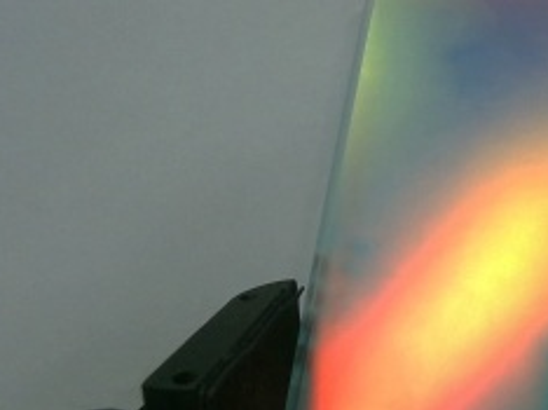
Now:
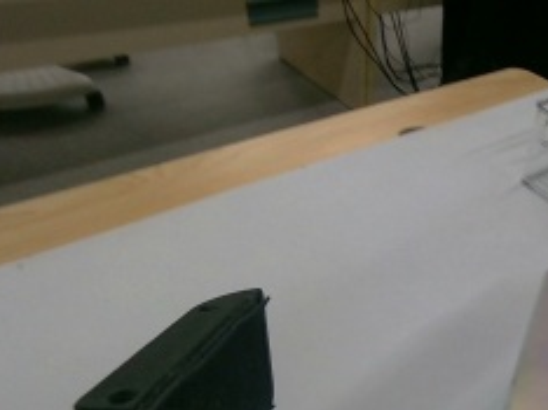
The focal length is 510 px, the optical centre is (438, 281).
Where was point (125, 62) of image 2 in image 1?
out of view
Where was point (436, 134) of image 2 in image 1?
out of view
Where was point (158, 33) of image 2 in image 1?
out of view
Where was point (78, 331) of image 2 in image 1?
out of view
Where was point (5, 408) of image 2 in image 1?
out of view
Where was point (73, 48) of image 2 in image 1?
out of view
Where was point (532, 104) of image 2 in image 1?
out of view
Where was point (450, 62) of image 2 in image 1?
out of view
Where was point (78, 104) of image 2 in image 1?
out of view
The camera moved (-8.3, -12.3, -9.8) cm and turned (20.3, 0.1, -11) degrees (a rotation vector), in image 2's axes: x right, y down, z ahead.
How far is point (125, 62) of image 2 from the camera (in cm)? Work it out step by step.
In image 1: out of view, so can't triangulate
Depth ~ 183.6 cm
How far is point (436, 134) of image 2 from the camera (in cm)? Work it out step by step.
In image 1: out of view, so can't triangulate
Depth ~ 50.0 cm
